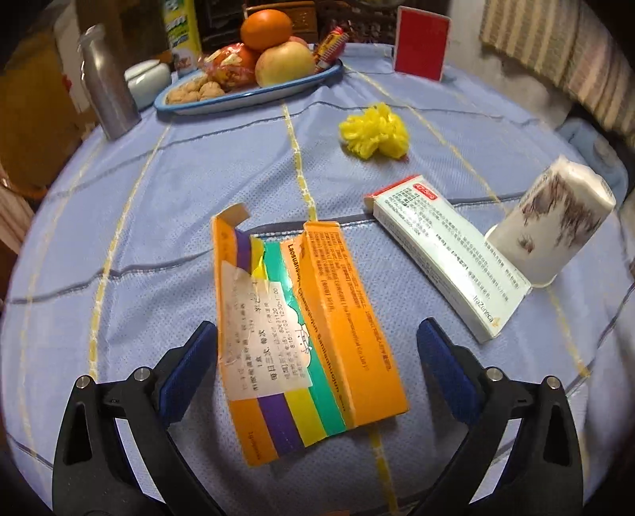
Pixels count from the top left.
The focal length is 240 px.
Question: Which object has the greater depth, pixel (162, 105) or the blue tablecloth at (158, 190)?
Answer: pixel (162, 105)

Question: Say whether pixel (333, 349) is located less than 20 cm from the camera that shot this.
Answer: yes

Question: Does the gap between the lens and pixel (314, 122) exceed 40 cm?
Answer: no

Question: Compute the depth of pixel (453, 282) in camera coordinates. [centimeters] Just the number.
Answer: 10.8

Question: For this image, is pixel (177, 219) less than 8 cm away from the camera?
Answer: no

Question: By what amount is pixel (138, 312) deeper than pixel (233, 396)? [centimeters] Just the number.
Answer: 4.3

